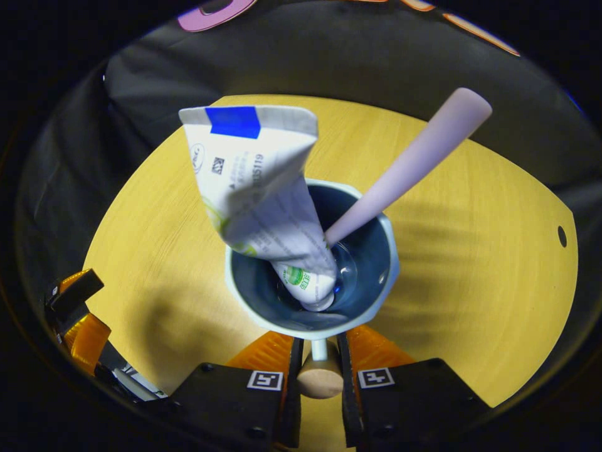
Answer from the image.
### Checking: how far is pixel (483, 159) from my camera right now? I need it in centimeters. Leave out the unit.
23.7

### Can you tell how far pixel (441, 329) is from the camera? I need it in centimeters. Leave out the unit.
15.3

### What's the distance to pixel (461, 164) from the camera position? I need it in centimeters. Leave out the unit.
24.0

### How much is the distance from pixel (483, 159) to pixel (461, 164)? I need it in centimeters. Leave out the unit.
8.0

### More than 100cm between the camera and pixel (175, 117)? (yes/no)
No.

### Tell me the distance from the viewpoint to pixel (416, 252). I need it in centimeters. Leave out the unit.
20.1

